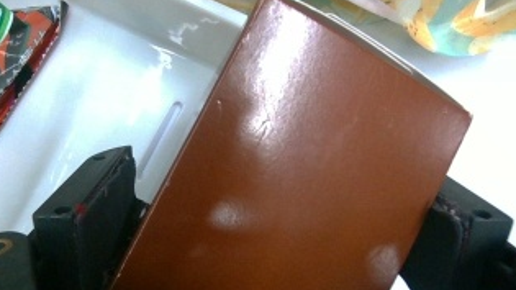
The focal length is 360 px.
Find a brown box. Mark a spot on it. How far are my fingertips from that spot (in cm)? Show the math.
Where the fingertips would meet: pixel (249, 184), depth ≈ 11.4 cm
Brown box: pixel (282, 202), depth ≈ 6.7 cm
Forward = object depth − fingertip depth = 6.7 − 11.4 = -4.7 cm
Right of the fingertips ≈ 0.2 cm
Down from the fingertips ≈ 0.0 cm
Total distance = √(forward² + right² + down²) = √((-4.7)² + 0.2² + 0.0²) = 4.7 cm
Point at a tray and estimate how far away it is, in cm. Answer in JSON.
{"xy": [118, 69], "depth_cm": 15.2}
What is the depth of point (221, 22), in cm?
11.9
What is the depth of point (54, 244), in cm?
6.7
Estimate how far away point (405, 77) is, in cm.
6.7
